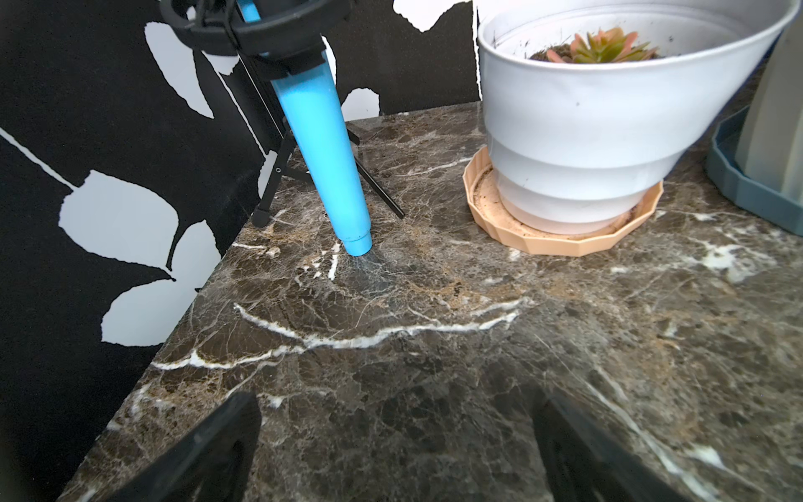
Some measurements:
Q1. how far the pinkish succulent located at x=604, y=45 from gripper fingers
Reply in plain English.
A1. 8.2 in from the fingertips.

